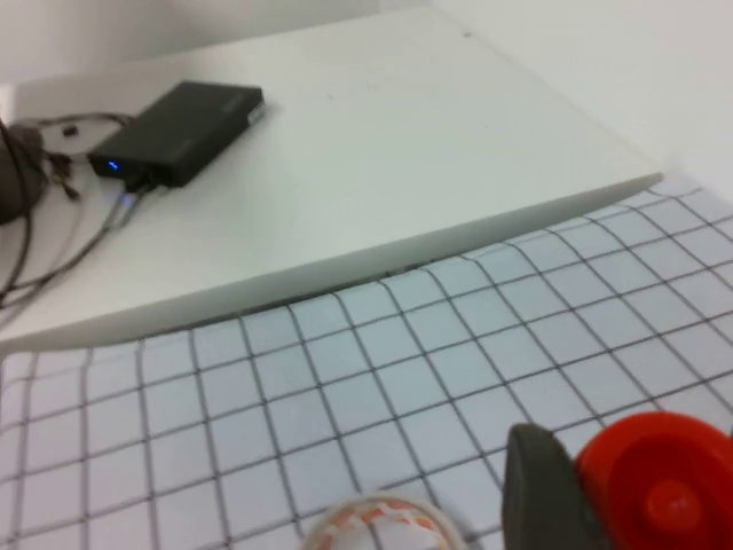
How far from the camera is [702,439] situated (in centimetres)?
11.9

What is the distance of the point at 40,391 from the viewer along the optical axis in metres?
0.515

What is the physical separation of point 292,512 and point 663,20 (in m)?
0.518

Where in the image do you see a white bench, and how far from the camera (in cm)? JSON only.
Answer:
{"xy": [402, 149], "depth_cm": 77.6}

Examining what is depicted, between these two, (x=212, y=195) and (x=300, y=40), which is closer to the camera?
(x=212, y=195)

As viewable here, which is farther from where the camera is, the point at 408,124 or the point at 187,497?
the point at 408,124

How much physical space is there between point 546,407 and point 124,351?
1.051 ft

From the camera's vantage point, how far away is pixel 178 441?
0.465 m

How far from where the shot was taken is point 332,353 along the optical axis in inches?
20.47

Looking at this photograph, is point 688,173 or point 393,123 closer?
point 688,173

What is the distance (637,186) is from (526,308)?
0.237m

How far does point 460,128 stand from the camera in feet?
2.630

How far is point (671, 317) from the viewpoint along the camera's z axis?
51.8cm

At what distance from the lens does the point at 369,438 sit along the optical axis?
45.5 centimetres

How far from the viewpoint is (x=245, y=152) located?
2.610 ft

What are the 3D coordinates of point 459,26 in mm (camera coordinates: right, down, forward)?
(154, -387, 1048)

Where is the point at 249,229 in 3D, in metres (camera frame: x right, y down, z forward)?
(-0.105, -0.052, 0.669)

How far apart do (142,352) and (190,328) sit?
0.080m
